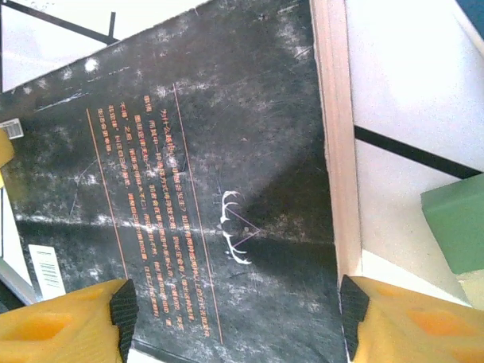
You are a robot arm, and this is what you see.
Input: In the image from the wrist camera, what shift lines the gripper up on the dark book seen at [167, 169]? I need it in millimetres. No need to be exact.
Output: 27 mm left, then 20 mm up
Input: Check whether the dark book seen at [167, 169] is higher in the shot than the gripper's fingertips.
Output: yes
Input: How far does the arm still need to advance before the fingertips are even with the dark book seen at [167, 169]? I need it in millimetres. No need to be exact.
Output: 46 mm
